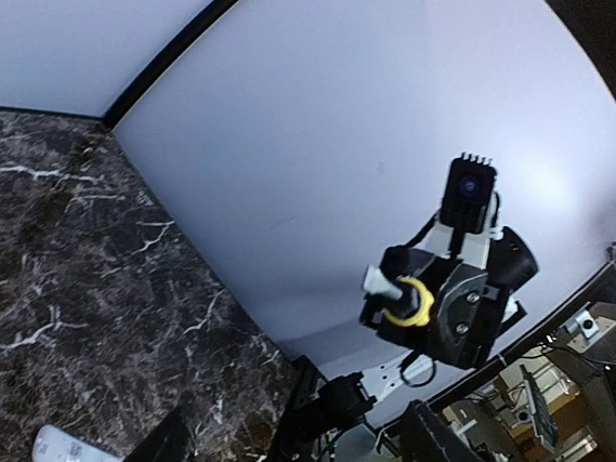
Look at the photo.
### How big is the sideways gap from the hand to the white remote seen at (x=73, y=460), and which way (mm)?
201 millimetres to the left.

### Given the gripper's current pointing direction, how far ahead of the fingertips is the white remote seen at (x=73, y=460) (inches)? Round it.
Close to 3 inches.

